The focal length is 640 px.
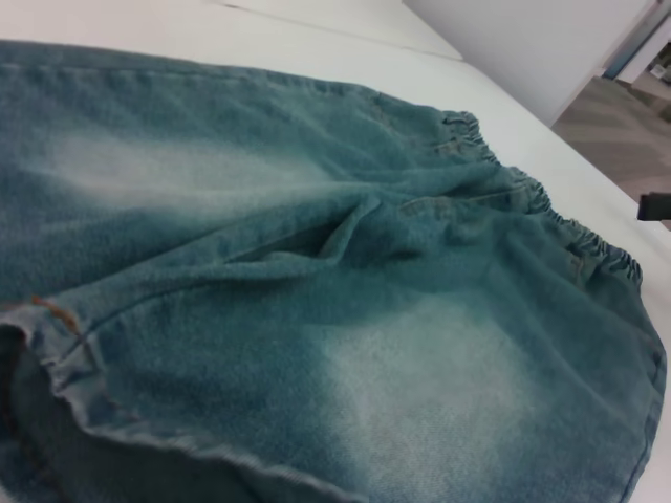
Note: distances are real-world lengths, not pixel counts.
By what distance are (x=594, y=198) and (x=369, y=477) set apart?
604mm

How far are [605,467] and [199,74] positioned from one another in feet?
1.090

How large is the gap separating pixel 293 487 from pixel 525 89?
2.863ft

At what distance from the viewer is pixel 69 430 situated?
0.194 meters

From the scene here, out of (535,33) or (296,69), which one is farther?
(535,33)

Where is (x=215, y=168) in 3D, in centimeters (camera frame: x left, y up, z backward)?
(6.2, 4.8, -35.3)

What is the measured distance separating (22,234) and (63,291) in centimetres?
4.2

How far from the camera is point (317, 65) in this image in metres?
0.580

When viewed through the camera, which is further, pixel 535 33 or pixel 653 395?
pixel 535 33

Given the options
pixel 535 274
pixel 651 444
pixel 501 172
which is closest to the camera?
pixel 651 444

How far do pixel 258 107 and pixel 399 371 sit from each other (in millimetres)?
220

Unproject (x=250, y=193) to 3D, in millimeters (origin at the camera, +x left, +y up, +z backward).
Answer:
(39, 30, -314)

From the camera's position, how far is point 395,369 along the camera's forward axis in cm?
29.8

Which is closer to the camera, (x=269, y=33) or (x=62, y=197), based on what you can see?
(x=62, y=197)

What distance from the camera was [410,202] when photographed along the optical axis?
15.89 inches

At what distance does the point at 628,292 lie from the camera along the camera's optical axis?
0.516 m

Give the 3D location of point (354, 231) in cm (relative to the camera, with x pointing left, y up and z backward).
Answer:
(-1.4, 1.3, -33.3)

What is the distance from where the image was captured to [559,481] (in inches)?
12.01

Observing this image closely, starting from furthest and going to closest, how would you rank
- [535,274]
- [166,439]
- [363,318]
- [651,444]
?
[535,274] > [651,444] > [363,318] > [166,439]

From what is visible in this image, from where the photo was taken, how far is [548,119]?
960 millimetres

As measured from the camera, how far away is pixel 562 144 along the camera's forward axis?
34.36 inches

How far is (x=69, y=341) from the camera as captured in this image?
0.205 meters

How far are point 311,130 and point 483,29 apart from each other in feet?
2.120
